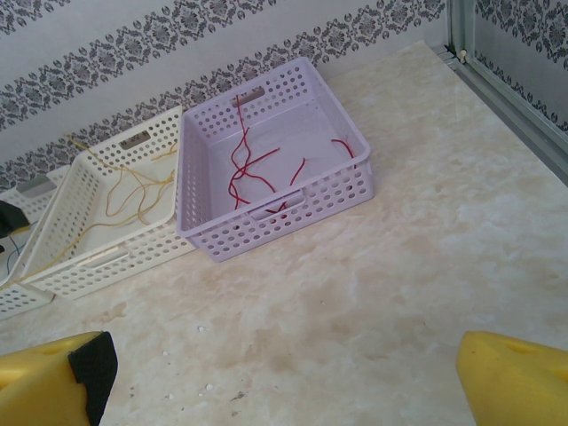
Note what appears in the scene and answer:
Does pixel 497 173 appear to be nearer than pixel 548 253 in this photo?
No

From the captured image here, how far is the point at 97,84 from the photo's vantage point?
0.687 m

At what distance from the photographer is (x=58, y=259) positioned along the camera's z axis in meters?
0.568

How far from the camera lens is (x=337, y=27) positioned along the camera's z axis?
0.645 metres

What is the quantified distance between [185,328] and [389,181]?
0.325 metres

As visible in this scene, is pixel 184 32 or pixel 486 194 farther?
pixel 184 32

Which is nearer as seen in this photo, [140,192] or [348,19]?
[348,19]

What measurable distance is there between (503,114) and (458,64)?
0.177 meters

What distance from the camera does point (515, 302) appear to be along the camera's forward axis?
0.315 metres

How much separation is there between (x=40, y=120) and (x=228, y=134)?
410 mm

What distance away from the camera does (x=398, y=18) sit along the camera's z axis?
0.639 meters

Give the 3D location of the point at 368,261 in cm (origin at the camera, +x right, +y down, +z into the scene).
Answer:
(9.7, 5.1, 39.9)

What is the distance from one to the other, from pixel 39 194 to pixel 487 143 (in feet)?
2.756

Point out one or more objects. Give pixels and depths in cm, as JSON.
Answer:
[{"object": "lilac basket", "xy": [293, 217], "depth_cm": 44.7}]

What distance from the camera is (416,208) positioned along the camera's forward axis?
42.3 centimetres

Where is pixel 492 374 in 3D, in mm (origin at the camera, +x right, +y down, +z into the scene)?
(48, 36, 80)

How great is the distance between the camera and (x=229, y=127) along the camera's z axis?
682 mm

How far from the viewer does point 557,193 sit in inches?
14.49
